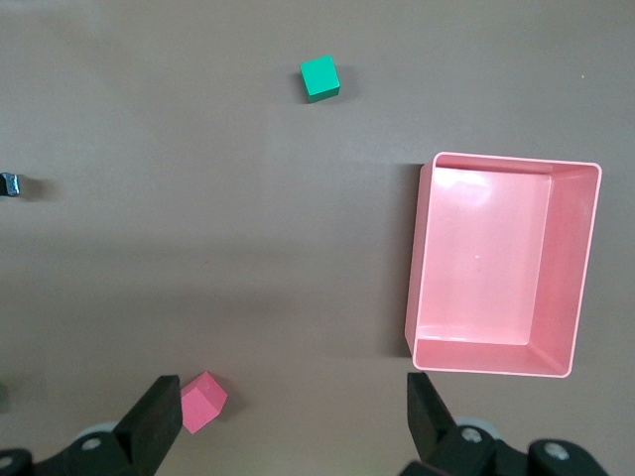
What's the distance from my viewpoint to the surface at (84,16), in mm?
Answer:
604
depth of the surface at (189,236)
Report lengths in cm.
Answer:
65.0
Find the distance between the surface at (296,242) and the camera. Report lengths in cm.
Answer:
65.1
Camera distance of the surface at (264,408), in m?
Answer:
0.689
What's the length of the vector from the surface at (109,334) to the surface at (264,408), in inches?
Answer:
12.0
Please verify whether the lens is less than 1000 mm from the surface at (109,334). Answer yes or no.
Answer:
Yes.
